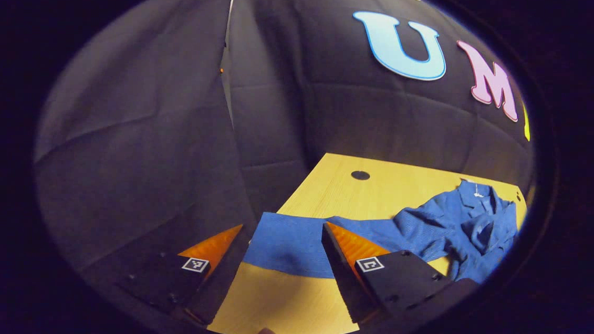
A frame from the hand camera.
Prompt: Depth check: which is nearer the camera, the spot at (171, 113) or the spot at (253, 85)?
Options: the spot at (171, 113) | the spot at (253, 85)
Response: the spot at (171, 113)

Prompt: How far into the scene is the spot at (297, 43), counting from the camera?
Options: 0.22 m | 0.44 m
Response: 0.44 m

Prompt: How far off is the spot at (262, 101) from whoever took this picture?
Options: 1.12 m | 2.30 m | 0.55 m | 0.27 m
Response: 0.55 m

